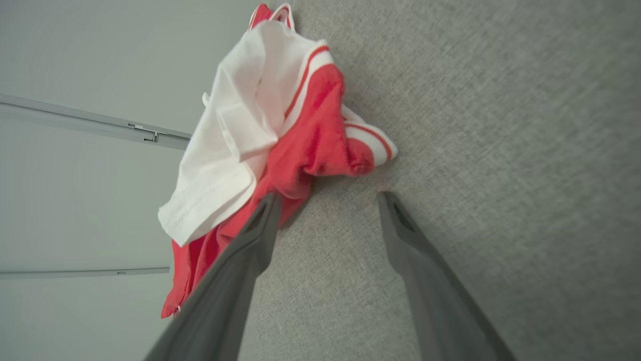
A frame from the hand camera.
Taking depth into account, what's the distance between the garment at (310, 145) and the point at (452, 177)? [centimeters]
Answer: 4.8 cm
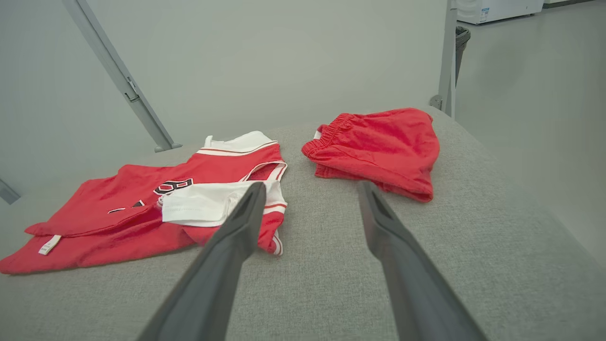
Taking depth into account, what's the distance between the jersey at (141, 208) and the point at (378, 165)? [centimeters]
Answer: 29.3 cm
